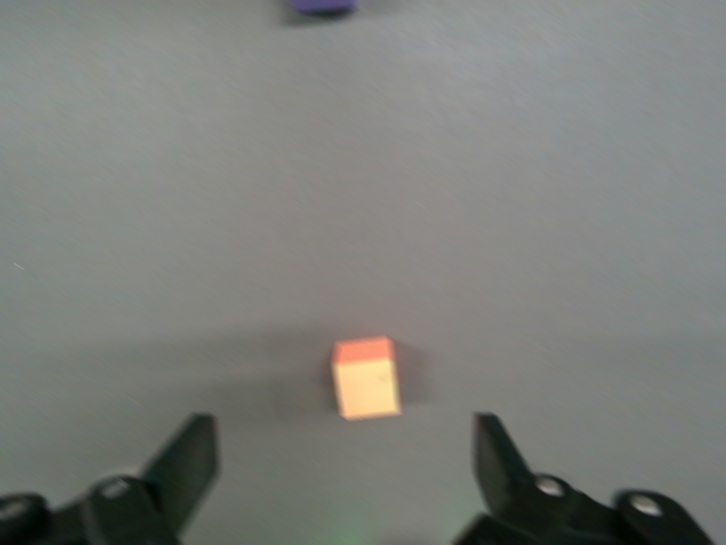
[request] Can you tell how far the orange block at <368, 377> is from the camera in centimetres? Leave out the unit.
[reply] 46.2
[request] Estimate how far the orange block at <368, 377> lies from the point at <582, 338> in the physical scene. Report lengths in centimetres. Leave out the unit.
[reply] 25.7
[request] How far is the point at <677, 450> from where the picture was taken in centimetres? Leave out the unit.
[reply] 53.7
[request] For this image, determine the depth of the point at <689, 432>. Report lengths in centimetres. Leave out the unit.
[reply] 53.2
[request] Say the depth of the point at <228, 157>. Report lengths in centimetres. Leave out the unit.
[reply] 47.2
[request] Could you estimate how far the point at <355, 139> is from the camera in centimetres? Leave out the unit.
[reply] 46.6
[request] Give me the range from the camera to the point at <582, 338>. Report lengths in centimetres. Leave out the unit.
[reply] 50.9
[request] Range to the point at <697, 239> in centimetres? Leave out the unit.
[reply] 48.2
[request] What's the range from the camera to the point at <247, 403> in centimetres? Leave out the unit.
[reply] 53.4
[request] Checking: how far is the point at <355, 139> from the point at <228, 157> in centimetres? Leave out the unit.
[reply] 13.8
